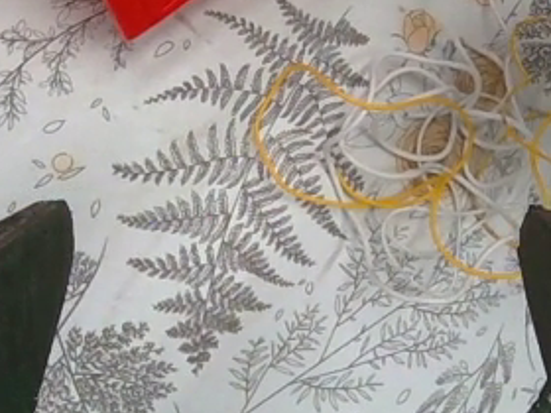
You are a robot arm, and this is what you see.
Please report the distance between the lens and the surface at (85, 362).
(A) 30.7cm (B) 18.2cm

(A)

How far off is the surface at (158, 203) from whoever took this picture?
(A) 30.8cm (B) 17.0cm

(A)

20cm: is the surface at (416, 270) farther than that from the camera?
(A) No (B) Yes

(B)

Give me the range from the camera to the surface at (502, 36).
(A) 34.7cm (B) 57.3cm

(A)

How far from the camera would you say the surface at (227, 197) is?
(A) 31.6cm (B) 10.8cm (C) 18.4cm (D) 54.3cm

(A)

